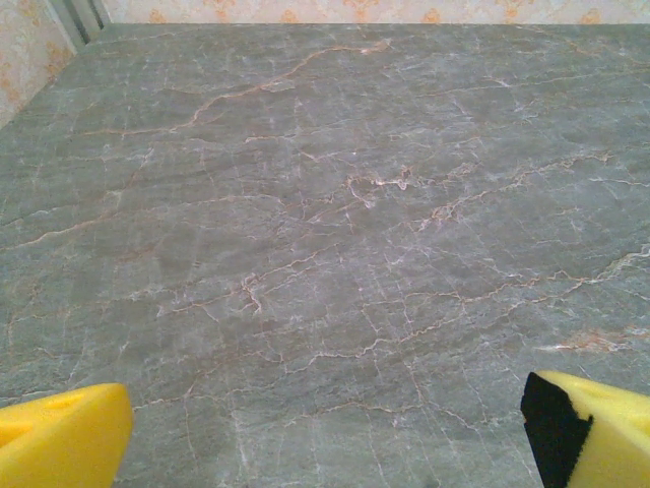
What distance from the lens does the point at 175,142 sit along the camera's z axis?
0.906 ft

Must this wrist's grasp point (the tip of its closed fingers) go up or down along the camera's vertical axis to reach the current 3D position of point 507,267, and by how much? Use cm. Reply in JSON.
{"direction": "up", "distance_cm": 2.3}

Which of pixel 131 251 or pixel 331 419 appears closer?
pixel 331 419

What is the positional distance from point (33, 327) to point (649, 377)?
27.5cm

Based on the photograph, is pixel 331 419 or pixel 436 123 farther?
pixel 436 123

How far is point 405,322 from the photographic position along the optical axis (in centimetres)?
18.2

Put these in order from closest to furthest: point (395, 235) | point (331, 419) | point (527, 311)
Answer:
point (331, 419), point (527, 311), point (395, 235)

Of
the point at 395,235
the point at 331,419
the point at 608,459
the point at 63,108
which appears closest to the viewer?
the point at 608,459

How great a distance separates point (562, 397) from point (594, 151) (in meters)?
0.225

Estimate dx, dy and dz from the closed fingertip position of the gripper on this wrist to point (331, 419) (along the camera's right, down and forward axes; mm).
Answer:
(3, 34, 65)

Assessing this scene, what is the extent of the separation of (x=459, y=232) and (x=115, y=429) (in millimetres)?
180

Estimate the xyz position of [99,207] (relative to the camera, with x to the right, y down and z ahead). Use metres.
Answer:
(-0.134, -0.022, 0.240)

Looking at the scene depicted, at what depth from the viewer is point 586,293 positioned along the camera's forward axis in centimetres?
18.6

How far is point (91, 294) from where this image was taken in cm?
20.1

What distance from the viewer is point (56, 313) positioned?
0.195 meters

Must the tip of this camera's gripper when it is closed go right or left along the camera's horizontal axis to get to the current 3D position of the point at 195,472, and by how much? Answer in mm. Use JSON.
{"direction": "left", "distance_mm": 48}

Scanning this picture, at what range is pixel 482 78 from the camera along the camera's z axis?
30.4 cm

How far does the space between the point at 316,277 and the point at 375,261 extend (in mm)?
31

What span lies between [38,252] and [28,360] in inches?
2.65

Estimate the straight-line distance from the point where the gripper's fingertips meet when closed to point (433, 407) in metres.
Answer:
0.084

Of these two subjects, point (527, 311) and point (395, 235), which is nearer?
point (527, 311)

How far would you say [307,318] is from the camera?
7.34 inches

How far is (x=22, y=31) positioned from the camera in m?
0.360

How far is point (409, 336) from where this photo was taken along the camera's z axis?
178mm

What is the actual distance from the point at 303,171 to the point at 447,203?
89 millimetres

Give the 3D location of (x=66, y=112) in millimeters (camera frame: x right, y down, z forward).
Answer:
(-198, -103, 309)

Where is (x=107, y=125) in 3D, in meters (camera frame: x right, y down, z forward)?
(-0.158, -0.089, 0.294)
